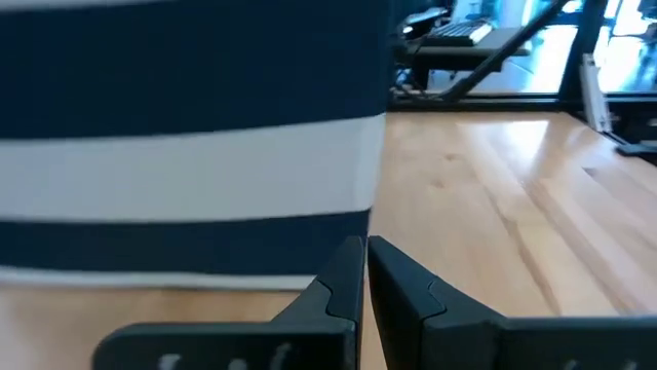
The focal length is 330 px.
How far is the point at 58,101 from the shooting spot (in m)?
0.175

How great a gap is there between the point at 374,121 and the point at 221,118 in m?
0.081

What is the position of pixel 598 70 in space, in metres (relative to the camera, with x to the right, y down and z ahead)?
(0.450, -0.198, 0.552)

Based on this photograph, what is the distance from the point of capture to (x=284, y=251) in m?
0.234

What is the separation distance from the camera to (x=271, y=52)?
157 mm

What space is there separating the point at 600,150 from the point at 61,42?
1.993 feet

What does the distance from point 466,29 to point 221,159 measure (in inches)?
42.11

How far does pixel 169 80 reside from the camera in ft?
0.547

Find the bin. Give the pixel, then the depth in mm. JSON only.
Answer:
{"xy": [184, 134], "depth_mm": 184}

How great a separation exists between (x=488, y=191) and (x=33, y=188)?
42.3cm

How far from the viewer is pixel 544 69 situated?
652 mm

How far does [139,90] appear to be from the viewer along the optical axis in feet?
0.558

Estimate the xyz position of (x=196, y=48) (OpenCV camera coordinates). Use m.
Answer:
(-0.064, -0.066, 0.157)

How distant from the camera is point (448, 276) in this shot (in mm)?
283

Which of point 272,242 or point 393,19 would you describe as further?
point 272,242

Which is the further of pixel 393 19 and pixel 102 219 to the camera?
pixel 102 219

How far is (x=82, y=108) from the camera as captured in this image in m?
0.177

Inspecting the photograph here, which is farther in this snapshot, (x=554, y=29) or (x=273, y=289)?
(x=554, y=29)
